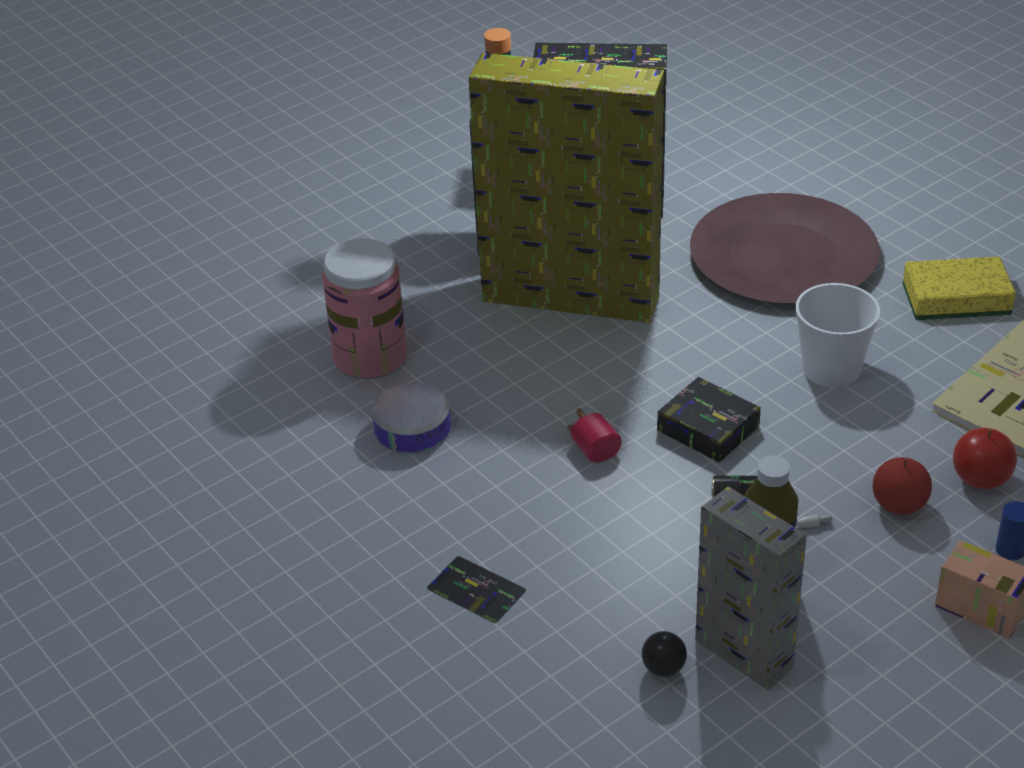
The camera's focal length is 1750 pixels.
The sponge at pixel (958, 288) has a depth from the camera of 203 centimeters.
The 3D distance between the point at (978, 273) and the box at pixel (982, 589) comes to 53 centimeters.
Seen from the camera, the plate at pixel (783, 246) lies at a depth of 216 centimeters.
Looking at the box at pixel (982, 589) and the jar at pixel (364, 307), what sits nearer the lens is the box.
